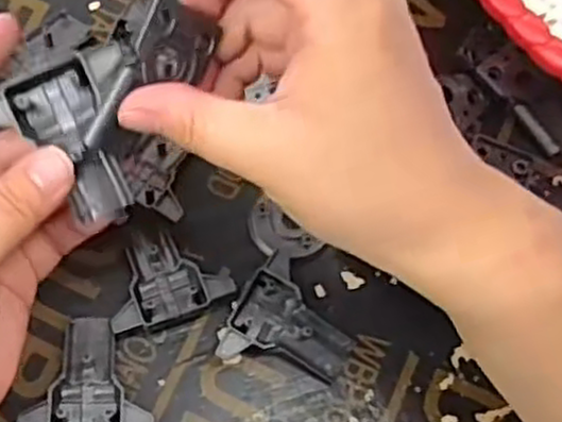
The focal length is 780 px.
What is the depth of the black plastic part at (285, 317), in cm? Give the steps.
Edge pixels: (232, 306), (345, 367)
Physical span ≈ 6.0 cm
Span in the image = √((345 - 232)² + (367 - 306)²) = 128 px
Distance = focal length × physical span / span in the image = 780 × 6.0 / 128 = 36.6 cm
